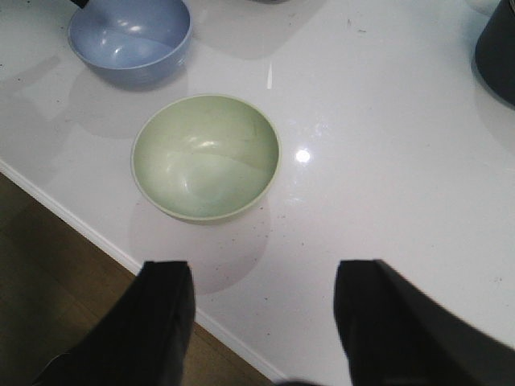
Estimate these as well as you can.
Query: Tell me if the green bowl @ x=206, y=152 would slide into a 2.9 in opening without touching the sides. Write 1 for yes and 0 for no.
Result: 0
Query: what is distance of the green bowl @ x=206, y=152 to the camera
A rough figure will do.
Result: 16 in
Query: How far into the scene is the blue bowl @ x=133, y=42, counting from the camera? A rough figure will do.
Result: 20 in
